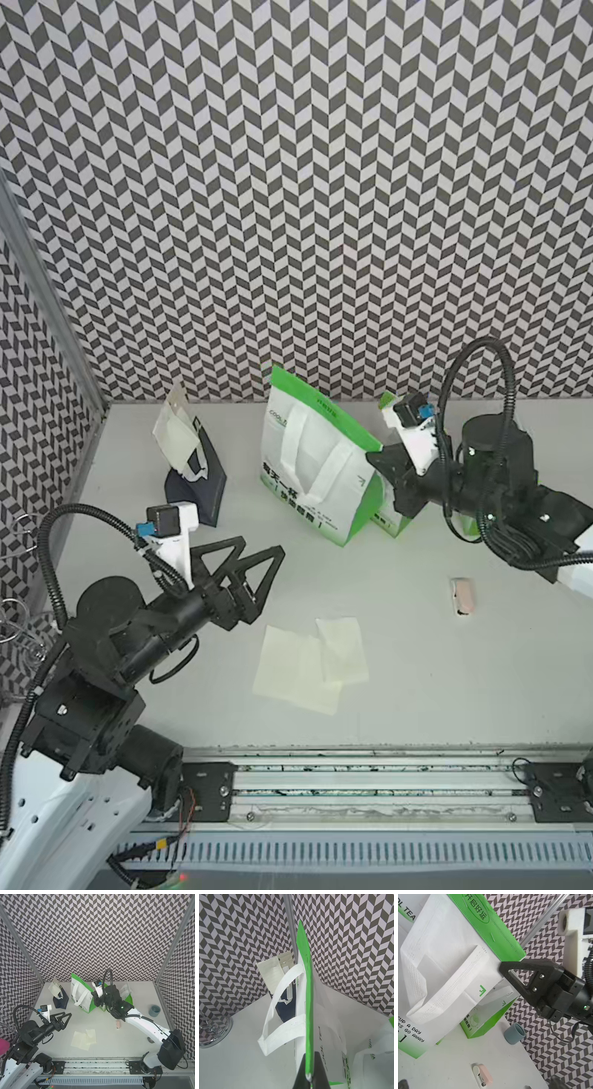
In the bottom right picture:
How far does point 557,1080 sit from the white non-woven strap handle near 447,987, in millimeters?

161 mm

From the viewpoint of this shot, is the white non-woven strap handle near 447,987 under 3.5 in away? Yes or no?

no

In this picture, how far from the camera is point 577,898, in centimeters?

80.5 cm

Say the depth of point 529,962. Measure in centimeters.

23.9 cm

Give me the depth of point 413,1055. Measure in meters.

0.274 m

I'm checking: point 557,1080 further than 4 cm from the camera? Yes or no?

yes

